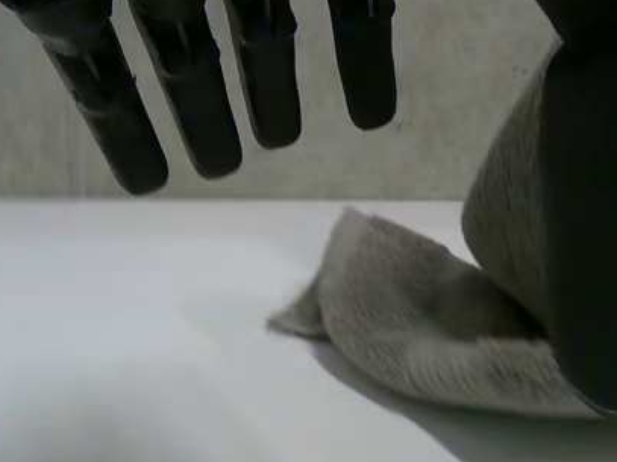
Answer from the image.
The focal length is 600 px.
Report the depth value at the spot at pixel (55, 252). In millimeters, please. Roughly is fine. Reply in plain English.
Maybe 521 mm.
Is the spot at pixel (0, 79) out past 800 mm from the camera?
Nope.
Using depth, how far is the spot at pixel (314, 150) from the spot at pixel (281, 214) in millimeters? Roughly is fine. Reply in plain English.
Best guess: 116 mm.
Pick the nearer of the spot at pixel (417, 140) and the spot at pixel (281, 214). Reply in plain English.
Looks like the spot at pixel (281, 214).
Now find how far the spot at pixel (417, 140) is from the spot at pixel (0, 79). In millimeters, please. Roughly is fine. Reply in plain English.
Around 520 mm.
